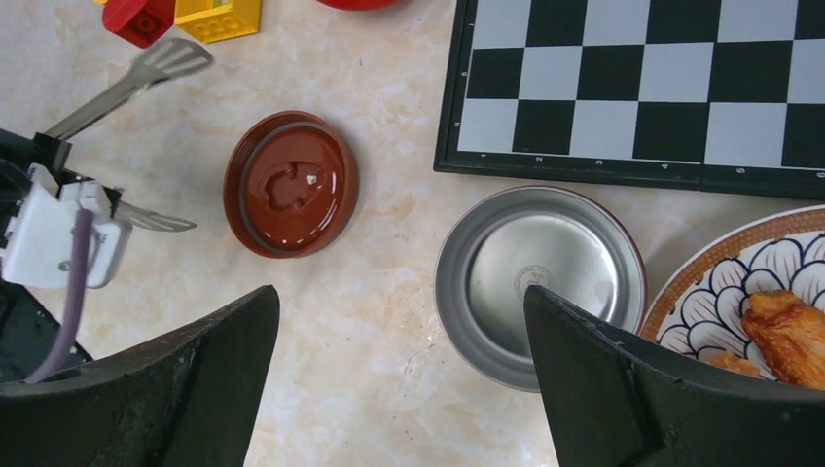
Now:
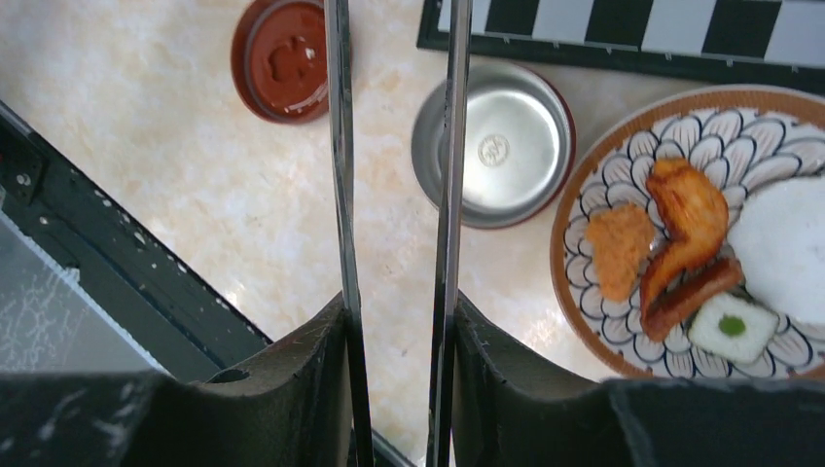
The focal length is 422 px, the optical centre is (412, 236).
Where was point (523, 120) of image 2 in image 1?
[568, 247]
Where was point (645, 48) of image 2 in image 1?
[709, 162]
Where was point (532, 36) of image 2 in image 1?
[569, 155]
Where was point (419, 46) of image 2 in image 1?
[437, 167]
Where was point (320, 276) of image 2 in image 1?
[321, 444]
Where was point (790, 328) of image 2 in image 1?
out of view
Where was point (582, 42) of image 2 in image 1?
[629, 159]
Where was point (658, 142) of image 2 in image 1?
[747, 271]
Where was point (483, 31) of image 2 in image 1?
[509, 151]
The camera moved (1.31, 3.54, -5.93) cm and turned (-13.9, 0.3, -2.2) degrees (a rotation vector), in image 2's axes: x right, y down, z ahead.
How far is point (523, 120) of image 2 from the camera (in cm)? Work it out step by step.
Match in image 1: (568, 247)
Lens distortion: small
Corrected for the turn = (568, 247) rotated by (13.9, -0.3, 2.2) degrees = (570, 149)
Shift in x = 570 - 523 = 47 px
Pixels from centre = 570 - 412 = 158 px
Depth = (focal length × move right - pixels from centre × move ahead) / shift = (422 × 1.31 - 158 × (-5.93)) / 47 = (552.82 - (-936.94)) / 47 = 1489.76 / 47 = 31.7 cm
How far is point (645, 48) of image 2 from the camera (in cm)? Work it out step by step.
Match in image 1: (709, 162)
Lens distortion: small
Corrected for the turn = (709, 162) rotated by (13.9, -0.3, 2.2) degrees = (732, 63)
Shift in x = 732 - 645 = 87 px
Pixels from centre = 732 - 412 = 320 px
Depth = (focal length × move right - pixels from centre × move ahead) / shift = (422 × 1.31 - 320 × (-5.93)) / 87 = (552.82 - (-1897.6)) / 87 = 2450.42 / 87 = 28.2 cm
